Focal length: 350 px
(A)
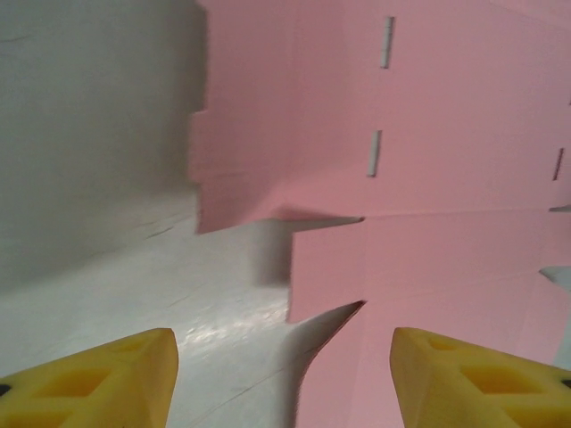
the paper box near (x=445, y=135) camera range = 168 mm
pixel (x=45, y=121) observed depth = 99 mm
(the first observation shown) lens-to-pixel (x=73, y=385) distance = 71 mm
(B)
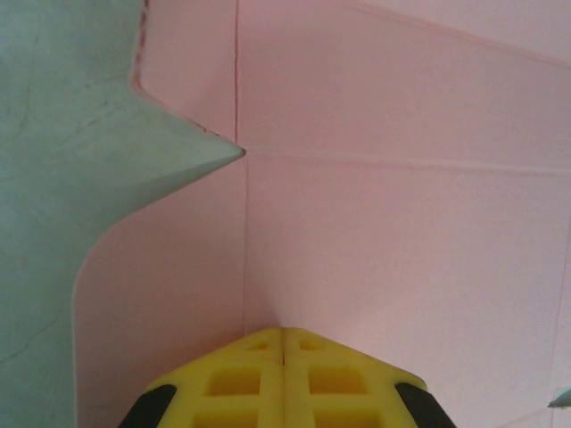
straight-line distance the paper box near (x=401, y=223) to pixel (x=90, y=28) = 93 mm
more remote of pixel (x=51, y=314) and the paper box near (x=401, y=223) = The paper box near (x=401, y=223)
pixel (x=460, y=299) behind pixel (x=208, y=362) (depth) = 52 mm
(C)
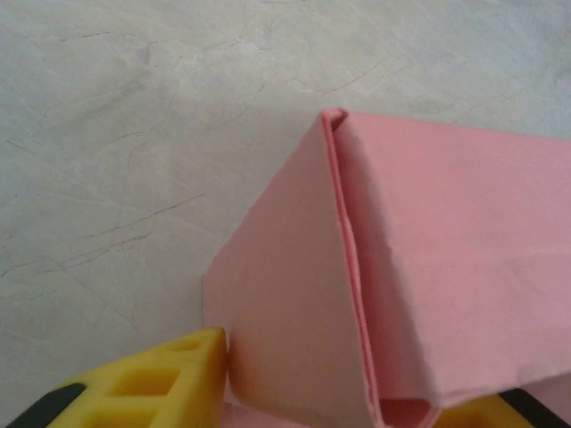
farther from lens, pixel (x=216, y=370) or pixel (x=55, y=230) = Pixel (x=55, y=230)
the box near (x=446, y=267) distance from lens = 51 mm
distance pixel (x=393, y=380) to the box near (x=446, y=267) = 18 mm
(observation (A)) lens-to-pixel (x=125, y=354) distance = 75 mm
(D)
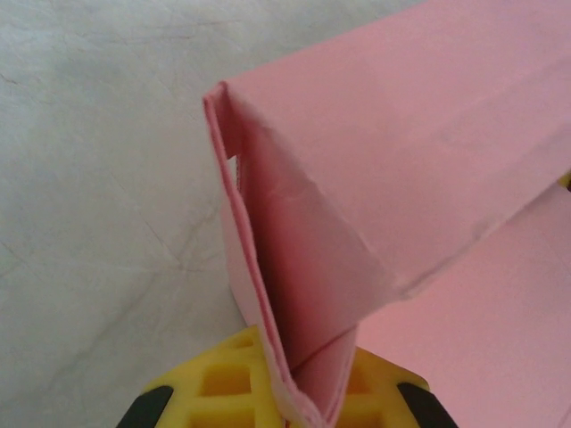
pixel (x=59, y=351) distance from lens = 115 mm
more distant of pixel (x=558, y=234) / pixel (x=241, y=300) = Pixel (x=558, y=234)
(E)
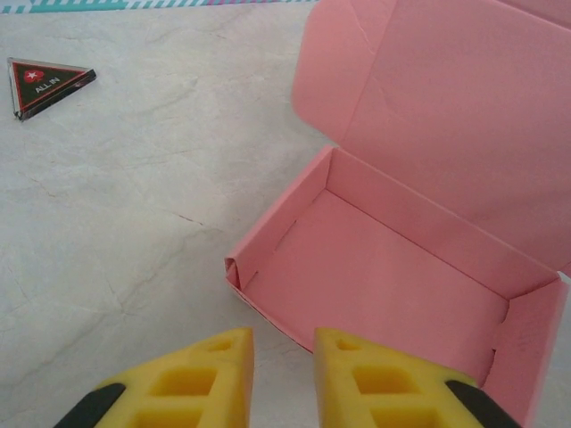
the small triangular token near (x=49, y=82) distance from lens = 277 mm
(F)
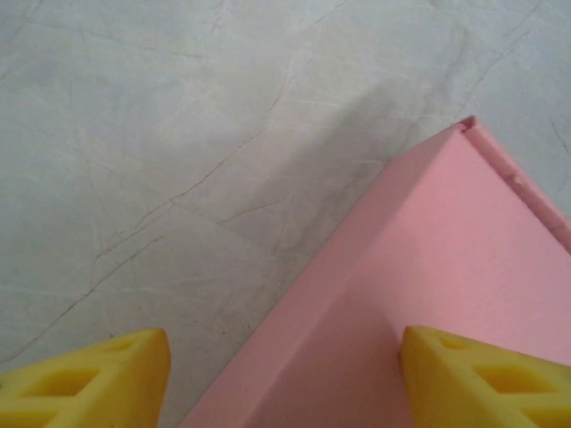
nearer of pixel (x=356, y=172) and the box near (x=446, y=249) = The box near (x=446, y=249)
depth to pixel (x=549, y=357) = 109 mm
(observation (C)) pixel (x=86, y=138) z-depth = 139 mm
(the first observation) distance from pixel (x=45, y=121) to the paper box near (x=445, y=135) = 163 mm
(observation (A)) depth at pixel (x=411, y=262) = 177 mm
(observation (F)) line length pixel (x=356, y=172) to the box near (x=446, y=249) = 53 mm
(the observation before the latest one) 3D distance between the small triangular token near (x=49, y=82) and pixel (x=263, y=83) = 173 mm
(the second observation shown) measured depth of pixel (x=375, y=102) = 98 mm
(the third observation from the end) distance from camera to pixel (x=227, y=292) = 137 mm
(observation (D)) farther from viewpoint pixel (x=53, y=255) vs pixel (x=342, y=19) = Pixel (x=342, y=19)
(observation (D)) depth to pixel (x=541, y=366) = 155 mm
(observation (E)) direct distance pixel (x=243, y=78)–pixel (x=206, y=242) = 162 mm
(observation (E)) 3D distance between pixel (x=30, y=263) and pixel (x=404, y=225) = 233 mm
